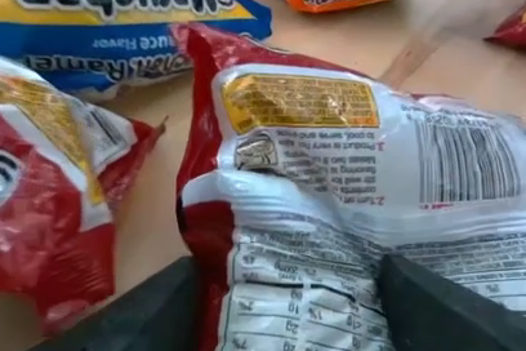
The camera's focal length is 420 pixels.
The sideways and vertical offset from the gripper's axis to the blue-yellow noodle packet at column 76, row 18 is 0.067 metres to the left and 0.065 metres up.
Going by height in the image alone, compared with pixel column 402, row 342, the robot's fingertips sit higher.
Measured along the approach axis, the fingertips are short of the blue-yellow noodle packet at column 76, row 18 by 0.049 metres.
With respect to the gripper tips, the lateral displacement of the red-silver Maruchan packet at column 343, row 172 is 0.010 metres to the right.
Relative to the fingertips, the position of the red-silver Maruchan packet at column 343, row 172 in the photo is higher.
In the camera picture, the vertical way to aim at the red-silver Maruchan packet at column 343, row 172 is up.
